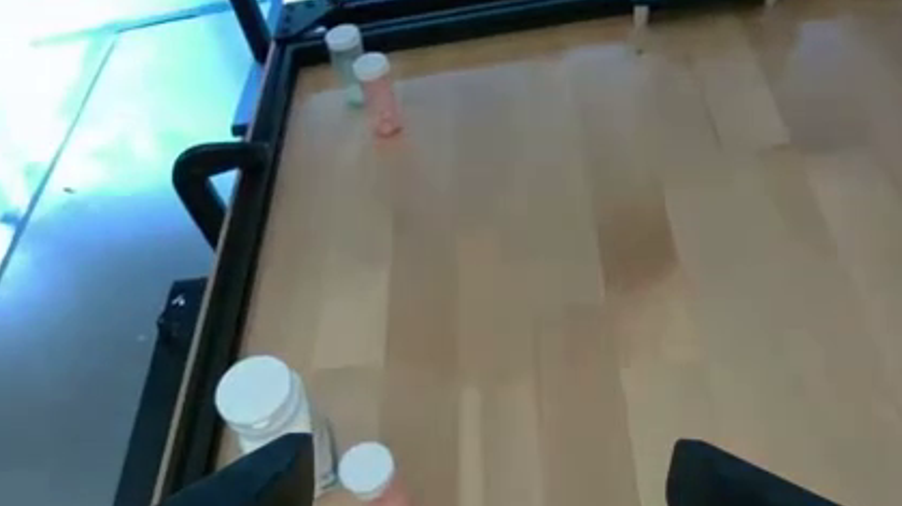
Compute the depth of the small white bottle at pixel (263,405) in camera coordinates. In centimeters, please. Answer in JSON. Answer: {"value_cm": 33.4}
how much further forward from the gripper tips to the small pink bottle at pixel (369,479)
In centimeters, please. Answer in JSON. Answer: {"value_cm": 18.9}
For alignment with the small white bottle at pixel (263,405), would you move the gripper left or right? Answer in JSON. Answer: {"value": "left"}
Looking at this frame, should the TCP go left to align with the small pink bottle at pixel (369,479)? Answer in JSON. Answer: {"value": true}
